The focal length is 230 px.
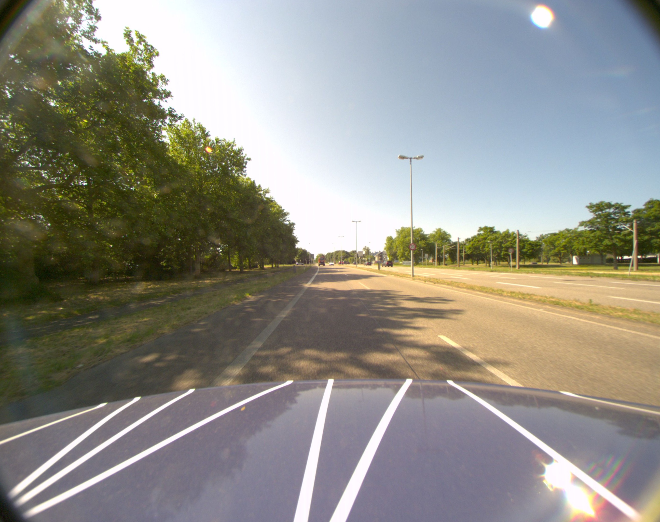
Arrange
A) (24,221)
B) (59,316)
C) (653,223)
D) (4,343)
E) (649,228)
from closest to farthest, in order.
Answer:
(4,343), (59,316), (24,221), (649,228), (653,223)

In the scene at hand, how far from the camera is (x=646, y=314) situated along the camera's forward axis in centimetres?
710

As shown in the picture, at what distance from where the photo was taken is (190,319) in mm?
6919

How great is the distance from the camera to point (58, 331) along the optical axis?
719 centimetres

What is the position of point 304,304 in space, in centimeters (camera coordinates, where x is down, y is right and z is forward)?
(161, -106, 905)

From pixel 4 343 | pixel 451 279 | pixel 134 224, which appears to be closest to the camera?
pixel 4 343

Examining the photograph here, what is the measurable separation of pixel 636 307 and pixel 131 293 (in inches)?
962

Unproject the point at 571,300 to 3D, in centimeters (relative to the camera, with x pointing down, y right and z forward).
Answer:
(150, 972, 939)

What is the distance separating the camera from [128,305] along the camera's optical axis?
37.4 feet

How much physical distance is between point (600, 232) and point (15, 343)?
69.0 meters

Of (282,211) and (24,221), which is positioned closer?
(24,221)

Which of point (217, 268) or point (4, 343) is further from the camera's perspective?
point (217, 268)

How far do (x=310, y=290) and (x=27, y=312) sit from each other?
12.0 m

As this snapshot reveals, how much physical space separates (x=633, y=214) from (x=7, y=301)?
78986 mm

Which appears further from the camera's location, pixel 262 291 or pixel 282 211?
pixel 282 211

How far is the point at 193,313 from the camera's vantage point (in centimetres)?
785

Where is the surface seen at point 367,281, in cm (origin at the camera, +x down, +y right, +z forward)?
(140, 283, 1807)

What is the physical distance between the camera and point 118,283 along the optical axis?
73.5ft

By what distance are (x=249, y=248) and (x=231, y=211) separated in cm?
427

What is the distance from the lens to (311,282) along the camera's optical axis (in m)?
18.4

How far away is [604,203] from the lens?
40498 mm

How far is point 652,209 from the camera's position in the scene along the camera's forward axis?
127 feet

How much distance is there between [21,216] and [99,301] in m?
5.27
